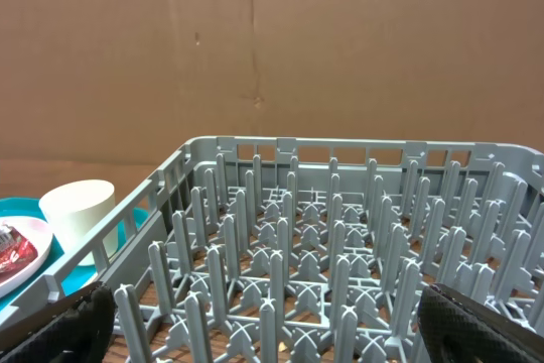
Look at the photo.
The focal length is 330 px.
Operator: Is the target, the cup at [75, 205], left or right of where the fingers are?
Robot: I'd say left.
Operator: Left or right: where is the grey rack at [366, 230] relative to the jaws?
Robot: Right!
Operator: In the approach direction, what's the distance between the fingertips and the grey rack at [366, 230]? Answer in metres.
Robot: 0.299 metres.
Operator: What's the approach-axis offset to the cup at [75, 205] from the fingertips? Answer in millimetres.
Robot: 243 millimetres more.
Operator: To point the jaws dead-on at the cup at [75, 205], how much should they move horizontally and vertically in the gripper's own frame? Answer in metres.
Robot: To center the cup at [75, 205] on the tool axis, the gripper moves 0.213 metres to the left and 0.103 metres down.
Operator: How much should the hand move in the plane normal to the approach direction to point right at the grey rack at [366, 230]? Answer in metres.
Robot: Move 0.132 metres to the right and 0.171 metres down.
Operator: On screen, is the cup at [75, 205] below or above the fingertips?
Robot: In the image, the cup at [75, 205] is above the fingertips.
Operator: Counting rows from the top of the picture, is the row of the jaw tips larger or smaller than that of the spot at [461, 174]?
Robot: The row number is larger for the jaw tips.
